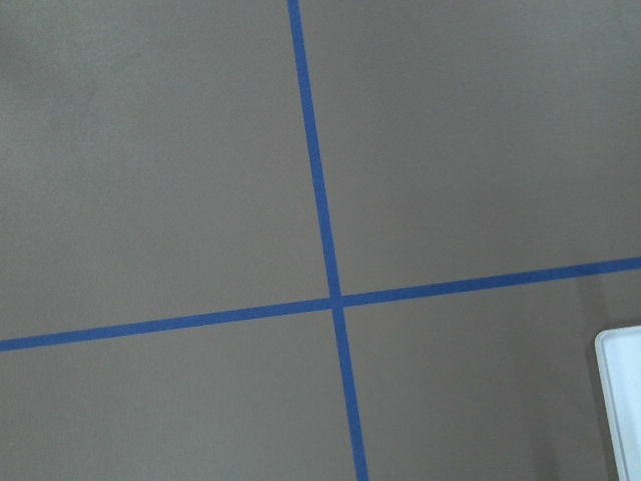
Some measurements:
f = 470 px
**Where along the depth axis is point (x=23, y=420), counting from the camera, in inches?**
16.3 inches.

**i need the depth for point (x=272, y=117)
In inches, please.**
16.3 inches.

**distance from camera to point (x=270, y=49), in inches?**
16.5 inches.

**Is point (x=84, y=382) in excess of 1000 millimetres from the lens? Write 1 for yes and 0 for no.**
0

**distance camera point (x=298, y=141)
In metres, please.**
0.412 metres.

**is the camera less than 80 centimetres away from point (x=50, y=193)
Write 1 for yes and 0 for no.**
1

